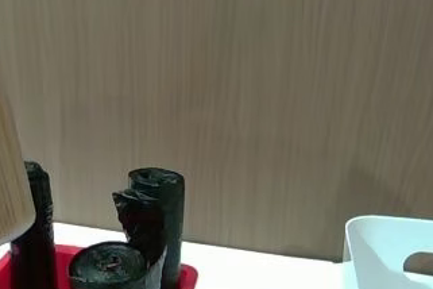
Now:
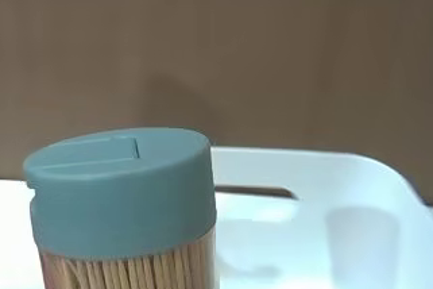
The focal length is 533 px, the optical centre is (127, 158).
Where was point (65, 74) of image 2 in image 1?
[285, 160]
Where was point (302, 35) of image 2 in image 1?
out of view
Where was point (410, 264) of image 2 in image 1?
out of view
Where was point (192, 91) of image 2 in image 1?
[394, 179]
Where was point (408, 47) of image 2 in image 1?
out of view
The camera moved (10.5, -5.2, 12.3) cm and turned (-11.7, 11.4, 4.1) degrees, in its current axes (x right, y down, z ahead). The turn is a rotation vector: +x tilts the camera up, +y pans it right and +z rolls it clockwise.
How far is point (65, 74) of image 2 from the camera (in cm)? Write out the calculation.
In image 1: (285, 160)
Lens distortion: small
Without the rotation = (285, 160) rotated by (11.7, -11.4, -4.1) degrees = (172, 44)
Parallax in x = 172 - 65 = 107 px
Pixels from centre = 172 - 127 = 45 px
Depth = (focal length × move right - pixels from centre × move ahead) / parallax = (533 × 10.5 - 45 × 12.3) / 107 = (5596.5 - 553.5) / 107 = 5043 / 107 = 47.1 cm
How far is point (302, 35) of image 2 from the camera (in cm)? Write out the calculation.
In image 1: out of view, so can't triangulate
Depth ≈ 42.6 cm
